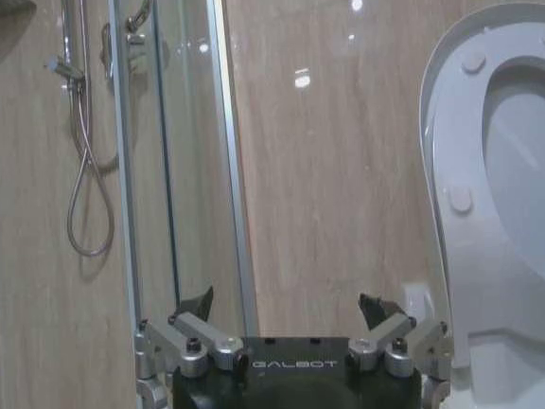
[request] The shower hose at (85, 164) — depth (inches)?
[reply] 37.8in
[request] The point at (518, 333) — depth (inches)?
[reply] 17.6in
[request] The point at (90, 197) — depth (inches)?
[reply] 37.8in
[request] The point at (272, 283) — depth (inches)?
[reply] 32.6in
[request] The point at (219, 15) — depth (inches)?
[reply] 35.6in
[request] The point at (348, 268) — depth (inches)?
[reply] 31.6in
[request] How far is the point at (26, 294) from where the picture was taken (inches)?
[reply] 38.5in
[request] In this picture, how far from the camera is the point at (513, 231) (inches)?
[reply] 20.0in
